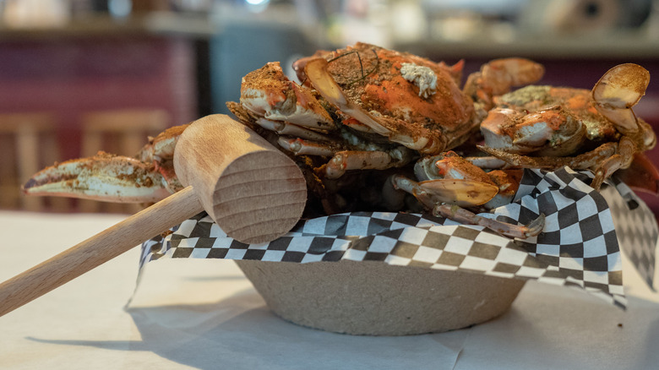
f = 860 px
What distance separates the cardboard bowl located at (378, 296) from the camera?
~434 millimeters

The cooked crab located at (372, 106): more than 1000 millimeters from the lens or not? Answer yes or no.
No

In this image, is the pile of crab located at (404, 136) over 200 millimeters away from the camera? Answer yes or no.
Yes

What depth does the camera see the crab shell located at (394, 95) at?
~441 millimeters

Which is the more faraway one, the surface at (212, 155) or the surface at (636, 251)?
The surface at (636, 251)

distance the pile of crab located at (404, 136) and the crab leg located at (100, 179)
~164 millimeters

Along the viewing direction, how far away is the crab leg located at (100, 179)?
~456 millimeters

